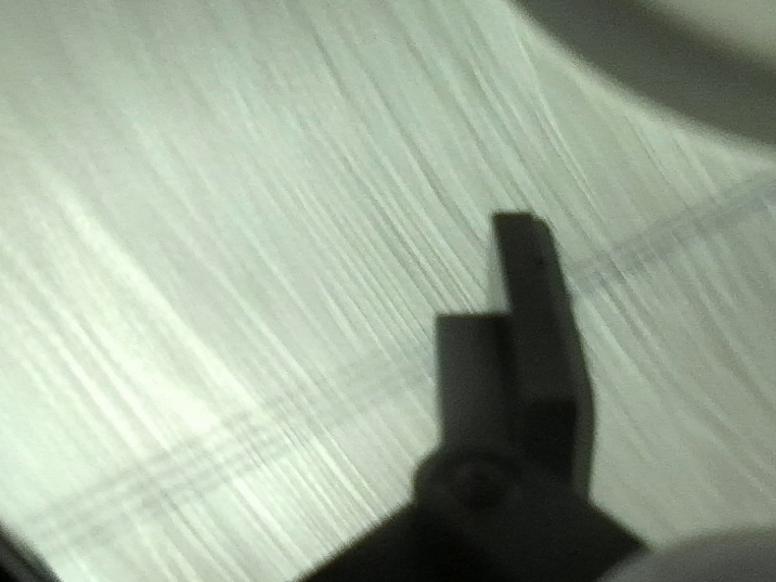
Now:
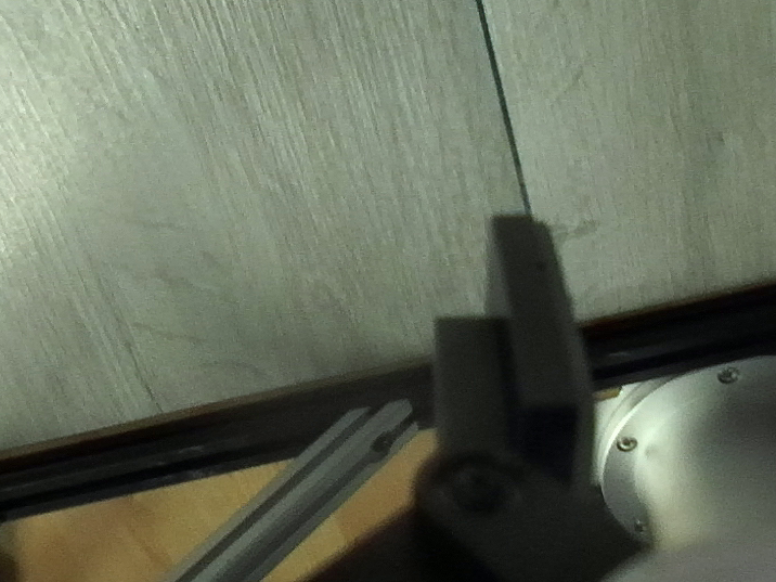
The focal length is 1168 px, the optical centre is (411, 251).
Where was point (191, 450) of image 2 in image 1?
out of view
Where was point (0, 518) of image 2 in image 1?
out of view
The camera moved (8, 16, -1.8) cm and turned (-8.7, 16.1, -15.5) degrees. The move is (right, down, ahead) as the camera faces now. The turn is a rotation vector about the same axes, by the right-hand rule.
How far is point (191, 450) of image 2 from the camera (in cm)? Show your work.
Same point in image 1: out of view, so can't triangulate
Depth by eye ≈ 51.5 cm
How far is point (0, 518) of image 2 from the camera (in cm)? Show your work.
Same point in image 1: out of view, so can't triangulate
Depth by eye ≈ 52.7 cm
